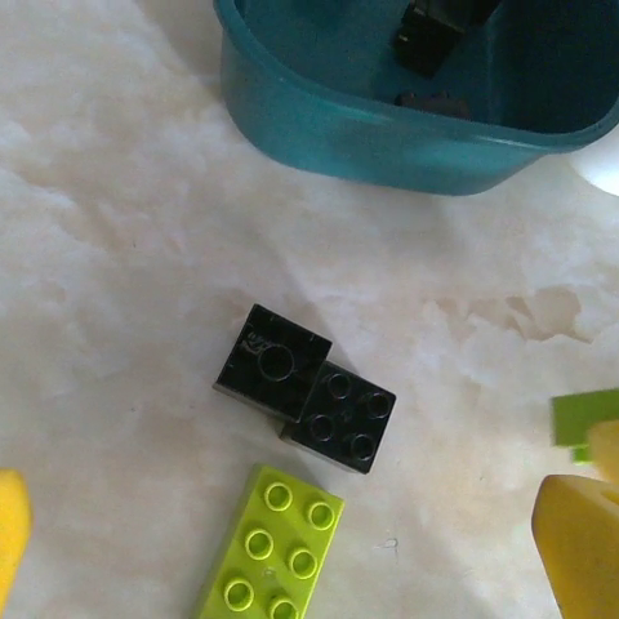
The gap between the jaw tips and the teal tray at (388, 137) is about 13.2 cm.
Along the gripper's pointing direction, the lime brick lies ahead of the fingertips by 4.8 cm.
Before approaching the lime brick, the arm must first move 0.2 cm left and 6.9 cm down.
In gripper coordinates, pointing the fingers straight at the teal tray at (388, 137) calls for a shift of 3.7 cm right and 5.0 cm up.
